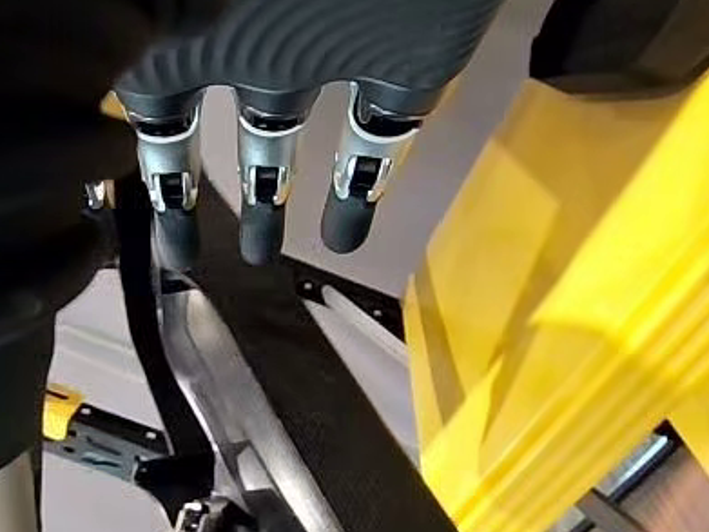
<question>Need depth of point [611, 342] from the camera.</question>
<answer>approx. 18.1 cm</answer>
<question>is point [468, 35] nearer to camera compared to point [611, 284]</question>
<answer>yes</answer>
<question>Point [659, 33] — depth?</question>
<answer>approx. 21.0 cm</answer>
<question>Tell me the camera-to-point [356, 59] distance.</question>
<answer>approx. 9.4 cm</answer>
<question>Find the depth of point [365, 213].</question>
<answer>approx. 17.4 cm</answer>
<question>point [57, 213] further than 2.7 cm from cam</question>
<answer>yes</answer>
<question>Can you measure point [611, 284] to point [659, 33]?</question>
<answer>approx. 7.9 cm</answer>
